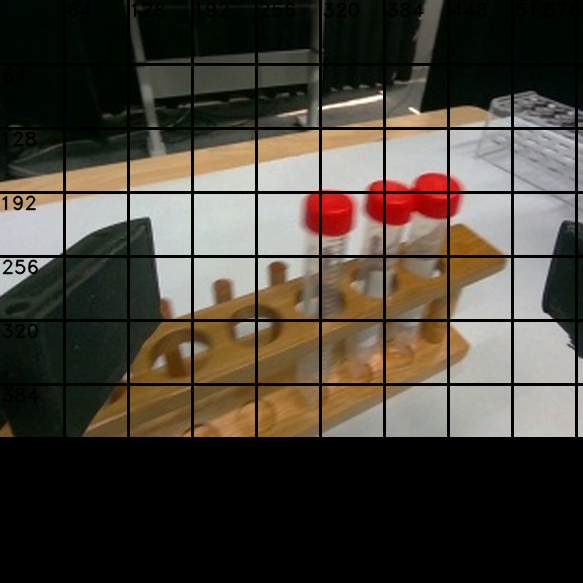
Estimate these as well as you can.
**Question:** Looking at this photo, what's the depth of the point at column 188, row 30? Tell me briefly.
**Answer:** About 182 cm.

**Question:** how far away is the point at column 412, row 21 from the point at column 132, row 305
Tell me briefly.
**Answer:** I'd say 272 cm.

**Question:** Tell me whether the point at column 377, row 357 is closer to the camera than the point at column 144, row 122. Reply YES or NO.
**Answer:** YES

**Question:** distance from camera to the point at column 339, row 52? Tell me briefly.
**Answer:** 231 cm, roughly.

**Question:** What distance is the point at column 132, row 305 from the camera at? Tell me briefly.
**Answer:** About 8 cm.

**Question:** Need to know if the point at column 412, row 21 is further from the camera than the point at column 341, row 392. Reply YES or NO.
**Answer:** YES

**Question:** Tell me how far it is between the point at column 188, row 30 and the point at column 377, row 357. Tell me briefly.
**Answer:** Straight line: 192 cm.

